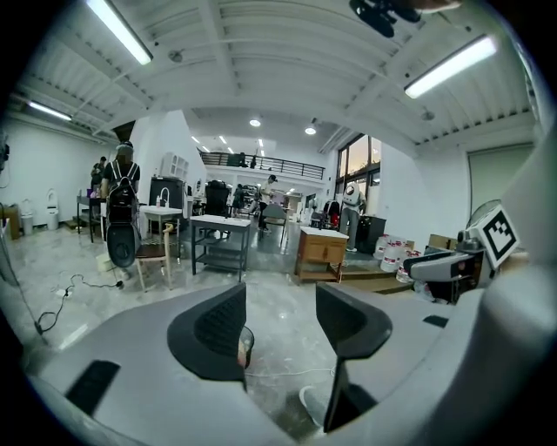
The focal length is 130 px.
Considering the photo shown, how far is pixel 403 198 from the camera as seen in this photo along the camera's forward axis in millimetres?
2512

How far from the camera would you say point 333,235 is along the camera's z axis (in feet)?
5.50

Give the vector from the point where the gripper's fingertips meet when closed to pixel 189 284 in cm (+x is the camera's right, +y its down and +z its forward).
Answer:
(-113.1, 70.7, 118.0)

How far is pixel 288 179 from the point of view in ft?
22.59

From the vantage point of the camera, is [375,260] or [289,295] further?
[375,260]

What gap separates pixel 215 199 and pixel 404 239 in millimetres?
4108

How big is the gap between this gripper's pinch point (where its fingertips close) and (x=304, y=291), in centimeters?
172.2

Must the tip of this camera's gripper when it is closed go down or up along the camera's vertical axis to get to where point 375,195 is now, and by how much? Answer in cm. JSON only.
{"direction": "up", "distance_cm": 92.3}

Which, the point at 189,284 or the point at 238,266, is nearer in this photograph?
the point at 189,284

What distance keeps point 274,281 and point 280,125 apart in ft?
22.91

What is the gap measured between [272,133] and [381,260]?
7083 millimetres

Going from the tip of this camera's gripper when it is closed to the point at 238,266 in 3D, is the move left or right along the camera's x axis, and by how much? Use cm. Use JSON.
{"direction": "left", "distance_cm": 60.8}

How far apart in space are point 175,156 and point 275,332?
4.56 meters

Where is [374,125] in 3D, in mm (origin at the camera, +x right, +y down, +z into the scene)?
(1666, -1749, 1758)

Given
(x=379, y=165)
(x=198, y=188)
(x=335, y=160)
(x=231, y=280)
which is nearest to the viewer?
(x=231, y=280)

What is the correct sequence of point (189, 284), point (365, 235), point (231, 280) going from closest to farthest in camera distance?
point (189, 284) < point (231, 280) < point (365, 235)

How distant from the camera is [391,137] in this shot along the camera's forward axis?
5.968 feet

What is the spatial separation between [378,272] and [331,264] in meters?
0.86

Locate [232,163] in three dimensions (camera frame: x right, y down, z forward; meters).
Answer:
(-2.883, -3.361, 6.942)

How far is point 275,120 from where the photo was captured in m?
5.57

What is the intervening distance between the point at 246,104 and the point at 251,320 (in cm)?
285.7

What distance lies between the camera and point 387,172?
301.0 cm

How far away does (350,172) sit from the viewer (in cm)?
534.0

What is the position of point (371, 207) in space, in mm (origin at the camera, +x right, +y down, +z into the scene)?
(3060, -471, 4021)

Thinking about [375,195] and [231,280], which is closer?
[231,280]

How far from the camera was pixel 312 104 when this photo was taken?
64.24 inches

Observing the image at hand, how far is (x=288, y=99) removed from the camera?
5.245ft
